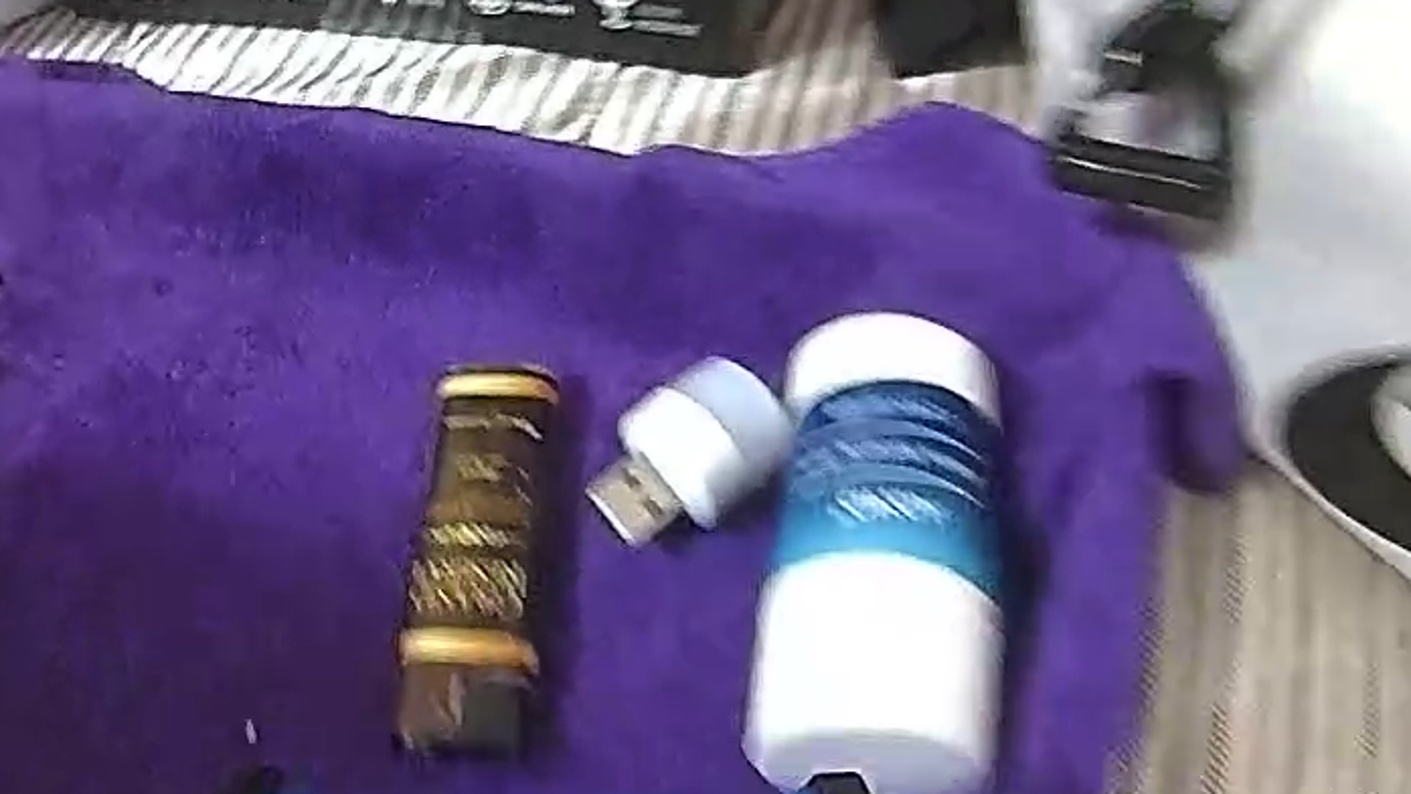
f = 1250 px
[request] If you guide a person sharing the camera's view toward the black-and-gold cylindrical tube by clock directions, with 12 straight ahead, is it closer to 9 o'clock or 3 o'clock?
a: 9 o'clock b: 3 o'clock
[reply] a: 9 o'clock
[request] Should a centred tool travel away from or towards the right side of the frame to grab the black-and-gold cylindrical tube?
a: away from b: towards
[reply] a: away from
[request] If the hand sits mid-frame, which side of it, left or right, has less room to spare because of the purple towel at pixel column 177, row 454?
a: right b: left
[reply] b: left
